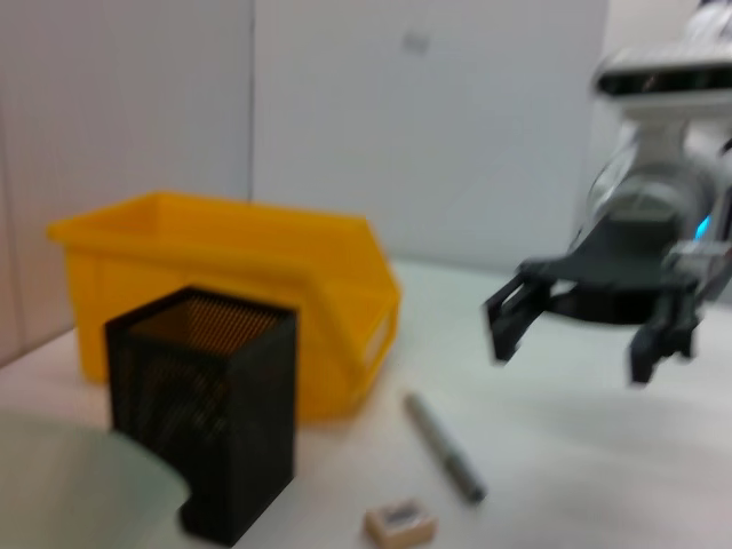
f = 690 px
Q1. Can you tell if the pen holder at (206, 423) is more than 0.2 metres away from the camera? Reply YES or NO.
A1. YES

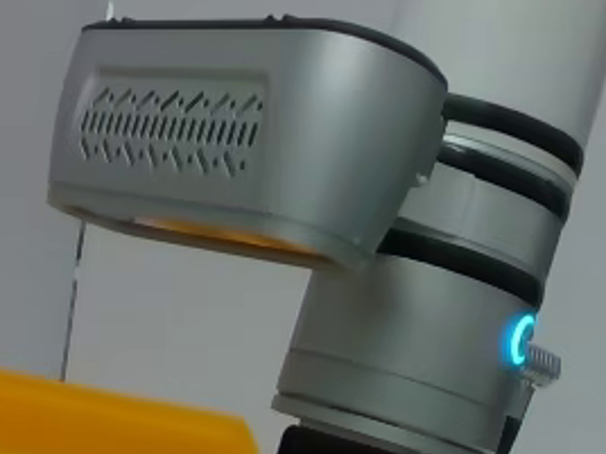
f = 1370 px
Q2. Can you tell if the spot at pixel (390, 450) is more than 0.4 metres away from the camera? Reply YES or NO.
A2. NO

